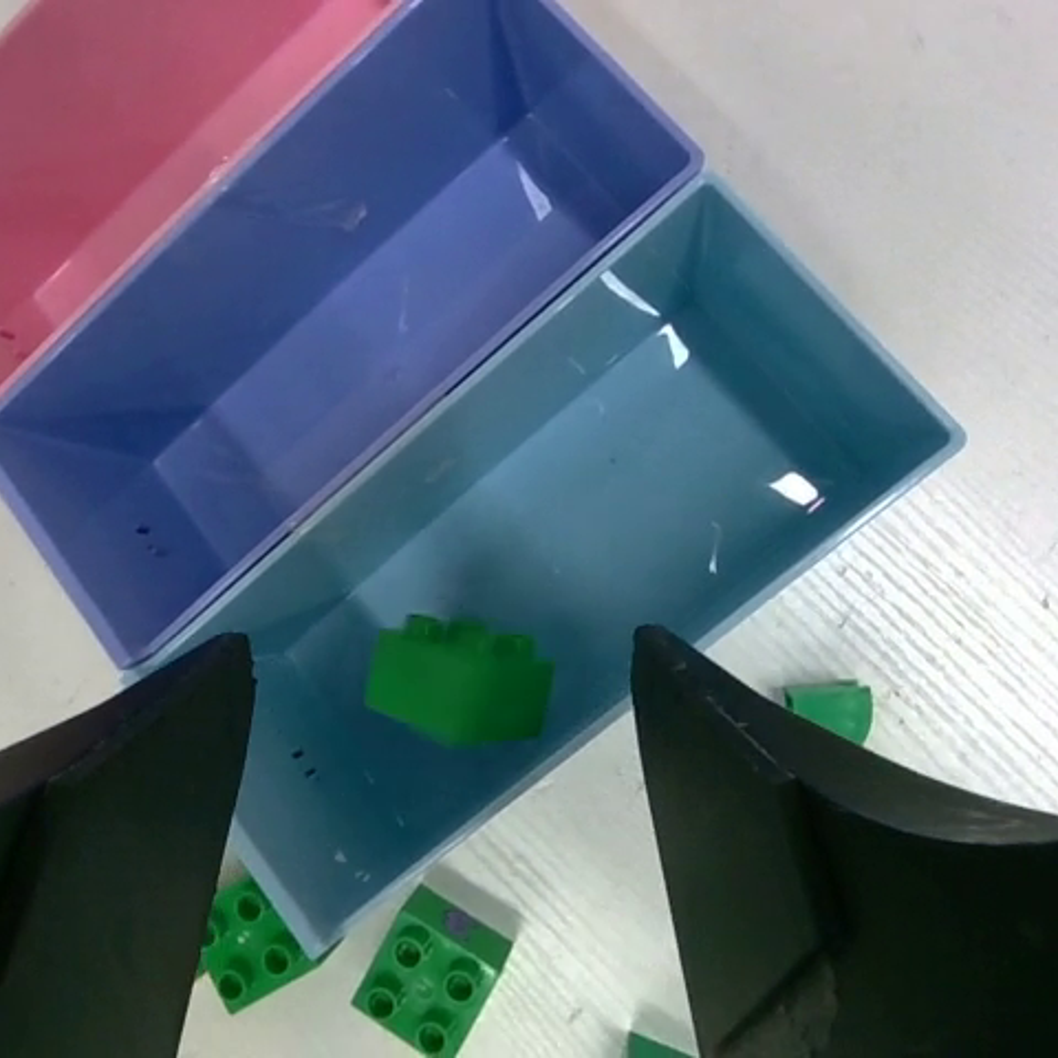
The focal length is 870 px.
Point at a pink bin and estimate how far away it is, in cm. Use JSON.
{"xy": [102, 111], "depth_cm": 24.8}
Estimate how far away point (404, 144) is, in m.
0.228
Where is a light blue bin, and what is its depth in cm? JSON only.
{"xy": [695, 424], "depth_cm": 23.9}
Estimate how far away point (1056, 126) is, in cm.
22.6
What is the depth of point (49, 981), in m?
0.078
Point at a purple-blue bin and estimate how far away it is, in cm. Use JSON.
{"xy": [470, 164], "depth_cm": 25.5}
